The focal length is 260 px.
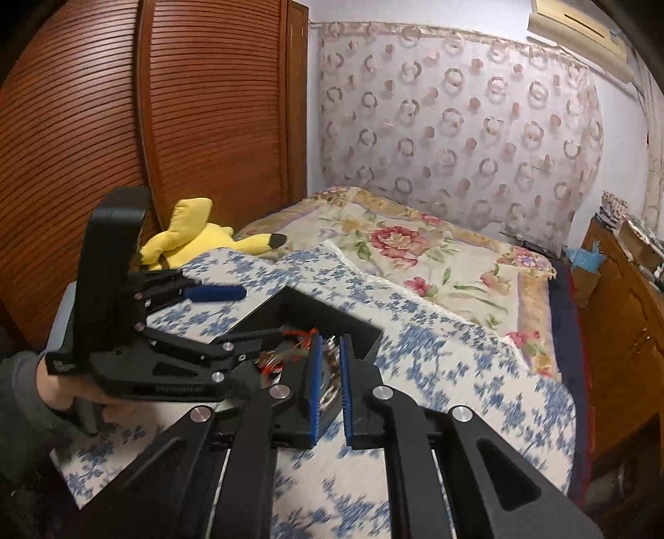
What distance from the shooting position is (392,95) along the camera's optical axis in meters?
1.53

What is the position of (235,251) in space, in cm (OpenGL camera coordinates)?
(-18.4, 5.5, -47.1)

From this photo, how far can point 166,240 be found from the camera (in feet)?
1.83

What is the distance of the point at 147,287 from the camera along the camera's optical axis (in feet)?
0.55

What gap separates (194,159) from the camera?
30.69 inches

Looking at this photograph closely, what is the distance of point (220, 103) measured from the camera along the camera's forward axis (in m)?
0.75

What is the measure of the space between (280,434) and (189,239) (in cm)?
68.7

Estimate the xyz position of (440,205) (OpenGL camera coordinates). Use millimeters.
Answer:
(870, 592, -1839)

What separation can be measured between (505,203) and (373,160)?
3.656ft

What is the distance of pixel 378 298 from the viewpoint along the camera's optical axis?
29.75 inches

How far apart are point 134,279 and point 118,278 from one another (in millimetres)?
102

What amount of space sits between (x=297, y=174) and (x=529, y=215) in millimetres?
1733

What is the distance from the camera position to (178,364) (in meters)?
0.12

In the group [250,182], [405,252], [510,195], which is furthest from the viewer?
[510,195]

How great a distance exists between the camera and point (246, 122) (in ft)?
2.99

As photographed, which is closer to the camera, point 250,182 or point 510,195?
point 250,182

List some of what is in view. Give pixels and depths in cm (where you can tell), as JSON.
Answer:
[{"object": "box", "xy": [328, 311], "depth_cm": 28.2}, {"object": "wooden wardrobe", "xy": [125, 125]}]

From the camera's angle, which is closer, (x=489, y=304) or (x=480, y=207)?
(x=489, y=304)
